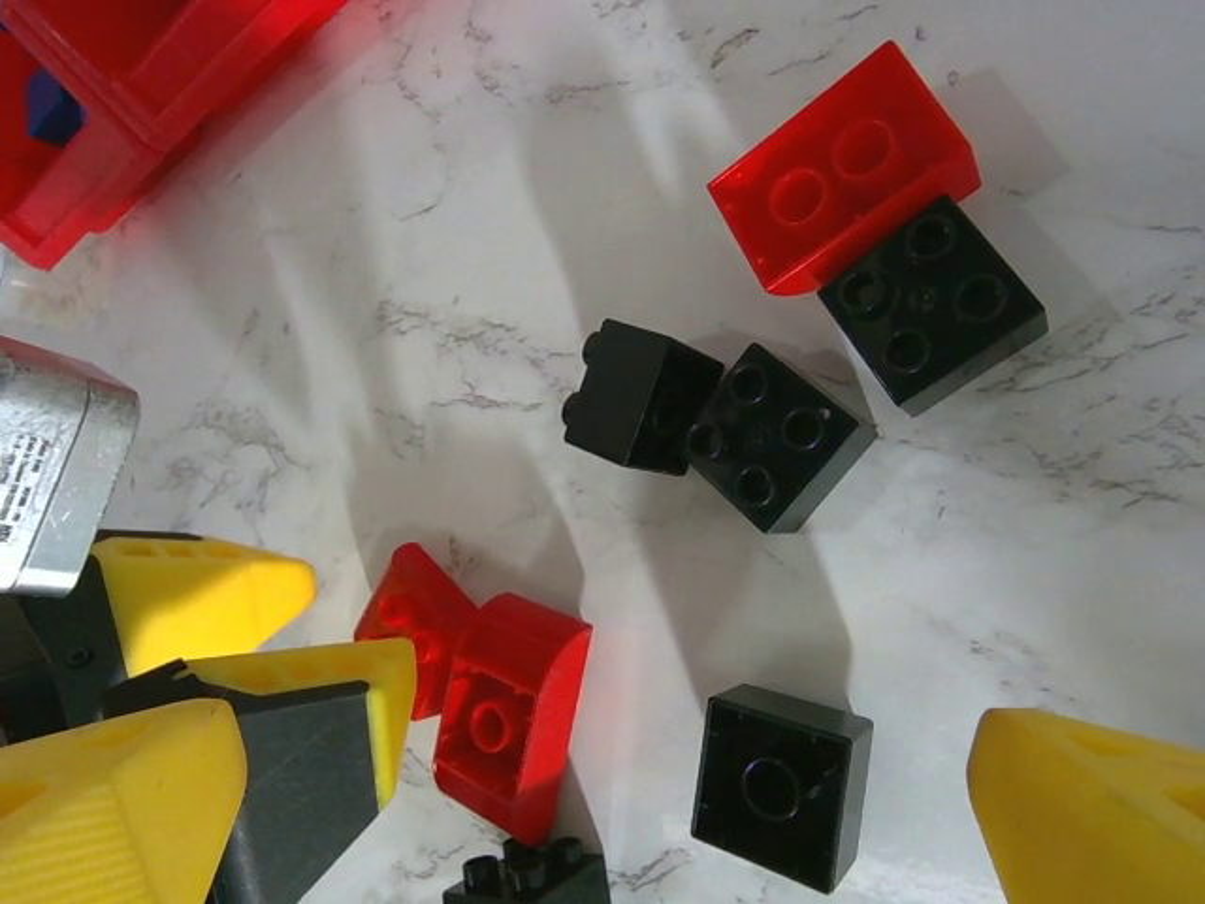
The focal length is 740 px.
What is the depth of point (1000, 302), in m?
0.138
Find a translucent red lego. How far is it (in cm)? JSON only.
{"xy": [844, 166], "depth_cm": 15.9}
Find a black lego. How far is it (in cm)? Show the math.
Position in the image: (782, 782)
Opposite edges: (769, 869), (794, 699)
Size in the image = √((794 − 769)² + (869 − 699)²) = 172 px
Real size ≈ 3.4 cm
Distance = focal length × real size ÷ size in the image = 740 × 3.4 ÷ 172 = 14.6 cm
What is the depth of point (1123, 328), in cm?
14.6
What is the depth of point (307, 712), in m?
0.152
